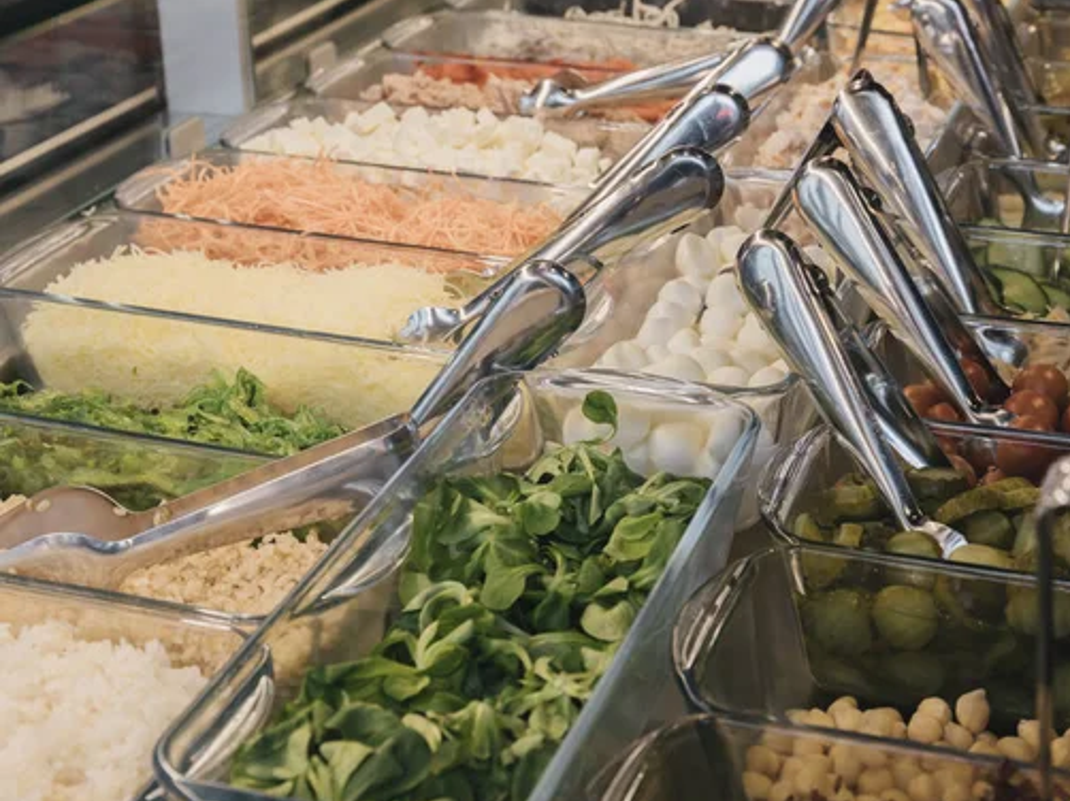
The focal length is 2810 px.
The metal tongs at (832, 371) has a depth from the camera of 1.51 m.
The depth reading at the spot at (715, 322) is 1.76 m.
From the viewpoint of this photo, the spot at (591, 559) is 1.46 m away.
